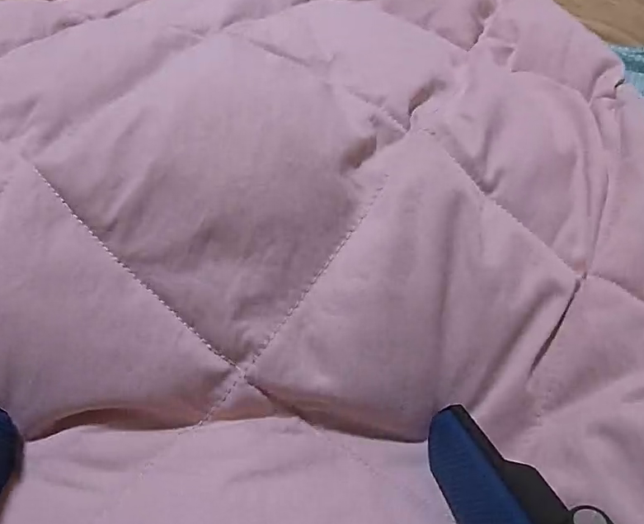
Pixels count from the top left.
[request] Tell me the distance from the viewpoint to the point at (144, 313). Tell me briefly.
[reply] I'd estimate 10.3 cm.
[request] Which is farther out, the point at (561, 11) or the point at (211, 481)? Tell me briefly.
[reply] Probably the point at (561, 11).
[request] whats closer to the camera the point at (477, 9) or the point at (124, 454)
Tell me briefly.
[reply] The point at (124, 454) is nearer.
